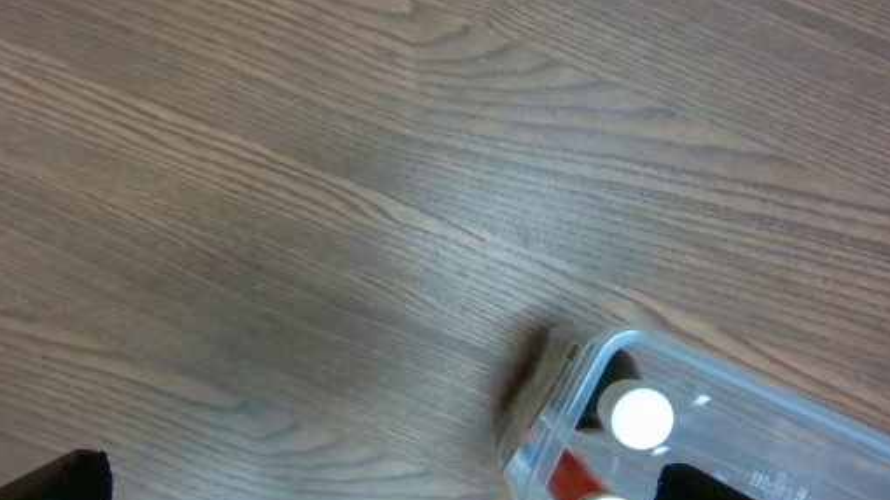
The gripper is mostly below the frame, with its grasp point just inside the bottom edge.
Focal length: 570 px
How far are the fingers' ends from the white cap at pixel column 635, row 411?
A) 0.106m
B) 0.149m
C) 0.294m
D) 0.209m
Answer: D)
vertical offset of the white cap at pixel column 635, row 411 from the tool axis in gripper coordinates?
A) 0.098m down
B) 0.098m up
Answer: A)
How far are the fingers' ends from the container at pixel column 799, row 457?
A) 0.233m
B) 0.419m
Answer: B)
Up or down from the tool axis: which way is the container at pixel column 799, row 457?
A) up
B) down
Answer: B)
